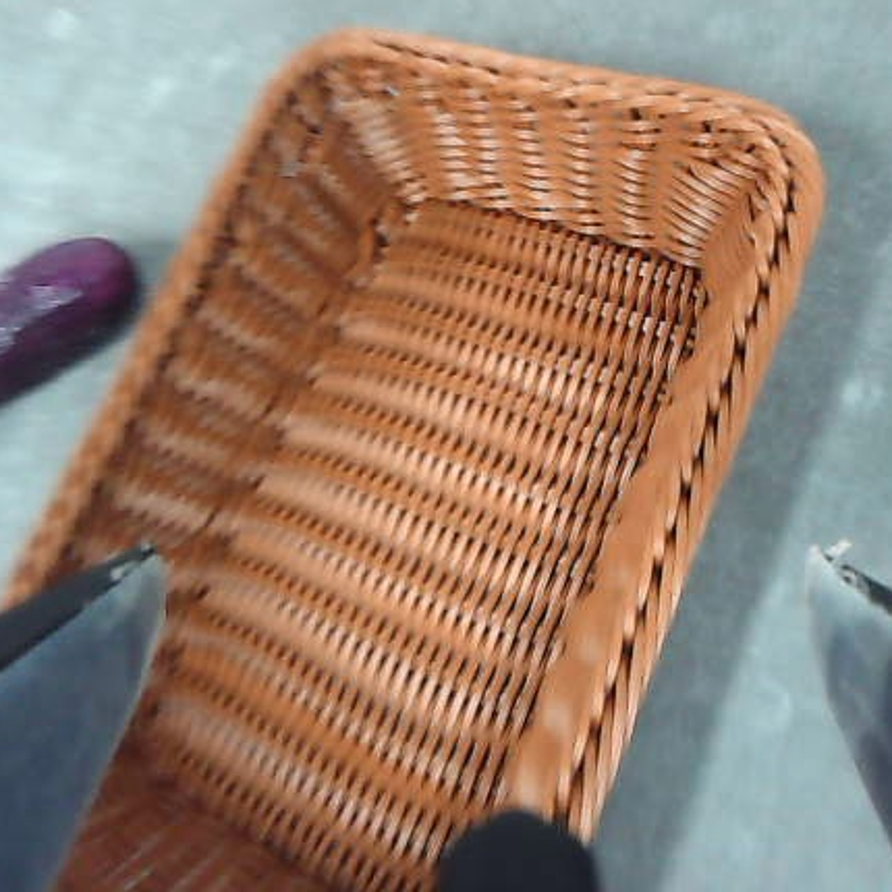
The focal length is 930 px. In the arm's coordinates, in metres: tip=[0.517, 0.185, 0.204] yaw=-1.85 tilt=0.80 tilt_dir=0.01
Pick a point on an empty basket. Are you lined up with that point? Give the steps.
Empty basket: at (656, 169)
Where the gripper would land if lowered straight down: (623, 657)
Gap right in the image ≈ 0.014 m
Gap up in the image ≈ 0.150 m
Image right, in the arm's axes = (cos(yaw), sin(yaw)) = (cos(-1.85), sin(-1.85)) = (-0.276, -0.961)
Image up, in the arm's axes = (-sin(yaw), cos(yaw)) = (0.961, -0.276)
Move = gap right × image right + gap up × image up = 0.014 × (-0.276, -0.961) + 0.150 × (0.961, -0.276) = (0.140, -0.055) m
Goal = tip + move = (0.517, 0.185) + (0.140, -0.055) = (0.657, 0.130) m
Distance to move = √(0.140² + (-0.055)²) = 0.150 m
Lined up (within 0.02 m)? 0.150 ≥ 0.02, so no
